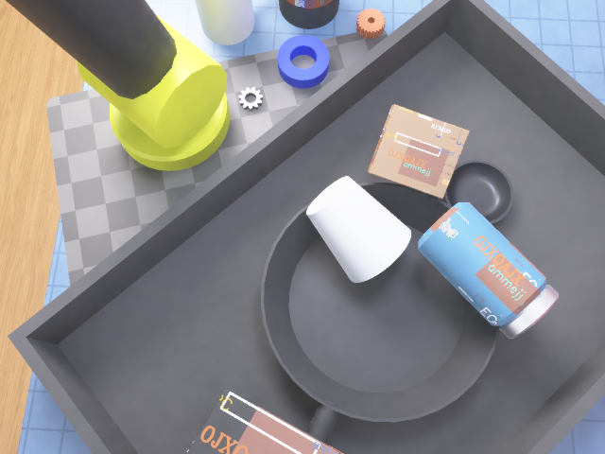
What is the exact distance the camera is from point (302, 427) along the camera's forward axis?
584 millimetres

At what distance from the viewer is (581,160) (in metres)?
0.667

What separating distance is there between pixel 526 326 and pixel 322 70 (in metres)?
0.365

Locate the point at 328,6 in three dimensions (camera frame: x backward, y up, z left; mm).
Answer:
(-691, 263, -31)

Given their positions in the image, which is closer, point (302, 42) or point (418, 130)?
point (418, 130)

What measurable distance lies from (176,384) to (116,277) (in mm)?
125

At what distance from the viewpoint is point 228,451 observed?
0.483 meters

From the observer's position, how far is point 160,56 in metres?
0.513

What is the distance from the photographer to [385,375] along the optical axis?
0.594m

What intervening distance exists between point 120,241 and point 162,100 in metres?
0.184

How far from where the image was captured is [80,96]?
0.695 meters

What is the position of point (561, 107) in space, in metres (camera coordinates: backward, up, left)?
(-0.642, 0.132, -0.286)

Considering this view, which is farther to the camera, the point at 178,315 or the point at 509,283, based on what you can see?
the point at 178,315

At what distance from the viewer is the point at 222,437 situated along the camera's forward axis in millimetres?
489

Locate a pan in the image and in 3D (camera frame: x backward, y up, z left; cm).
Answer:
(373, 324), at (-60.9, -10.3, -7.5)

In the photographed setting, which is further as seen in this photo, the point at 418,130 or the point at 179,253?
the point at 179,253

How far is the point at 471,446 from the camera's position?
57.8 centimetres

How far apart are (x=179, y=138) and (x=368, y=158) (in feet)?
0.702
